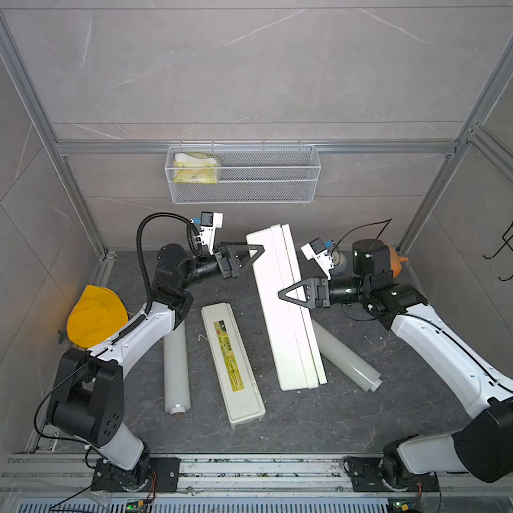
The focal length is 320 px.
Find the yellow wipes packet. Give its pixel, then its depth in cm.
(189, 168), 88.6 cm
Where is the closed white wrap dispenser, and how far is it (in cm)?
(242, 399), 79.2 cm
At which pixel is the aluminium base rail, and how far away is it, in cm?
(36, 487), 73.7 cm
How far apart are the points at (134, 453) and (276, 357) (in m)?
0.342
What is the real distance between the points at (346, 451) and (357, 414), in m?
0.101
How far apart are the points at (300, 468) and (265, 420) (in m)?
0.134
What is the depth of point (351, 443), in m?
0.801
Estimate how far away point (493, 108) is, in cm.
83.8
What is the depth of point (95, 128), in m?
0.910
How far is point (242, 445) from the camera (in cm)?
79.6
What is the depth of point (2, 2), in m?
0.694
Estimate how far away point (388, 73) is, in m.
0.806
